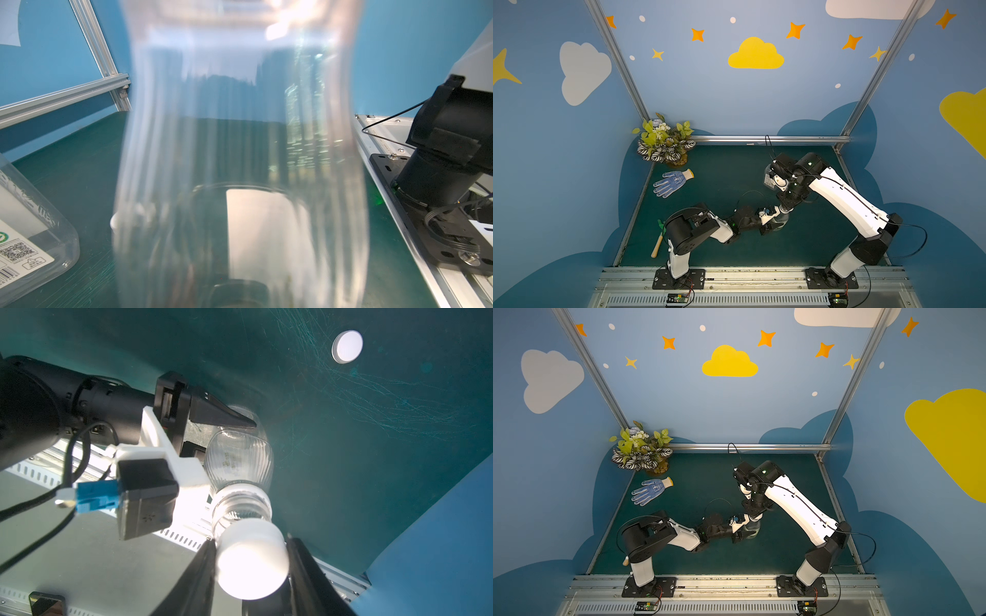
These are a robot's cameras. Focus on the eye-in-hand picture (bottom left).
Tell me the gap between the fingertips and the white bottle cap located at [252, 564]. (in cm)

~0.9 cm

